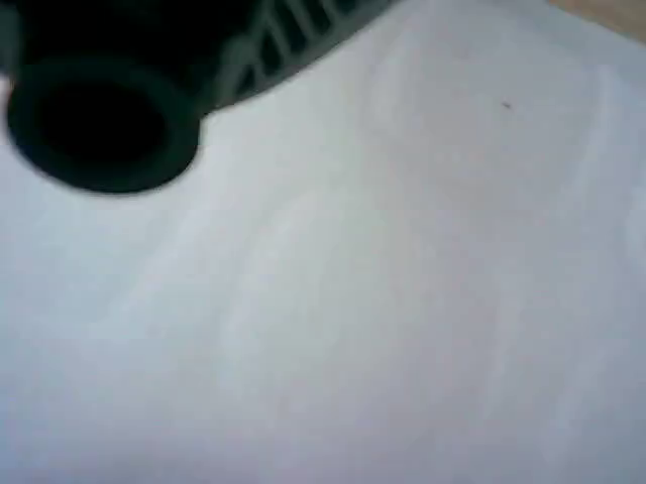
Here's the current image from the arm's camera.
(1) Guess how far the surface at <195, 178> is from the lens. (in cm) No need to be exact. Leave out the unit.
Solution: 20
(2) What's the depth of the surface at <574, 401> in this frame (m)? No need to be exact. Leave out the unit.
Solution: 0.25
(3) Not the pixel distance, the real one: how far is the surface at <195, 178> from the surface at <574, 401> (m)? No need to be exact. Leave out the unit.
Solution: 0.23
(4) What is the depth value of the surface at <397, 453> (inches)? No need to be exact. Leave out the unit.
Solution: 10
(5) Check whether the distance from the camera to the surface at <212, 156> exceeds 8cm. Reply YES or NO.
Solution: YES
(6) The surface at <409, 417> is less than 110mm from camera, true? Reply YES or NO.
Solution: NO
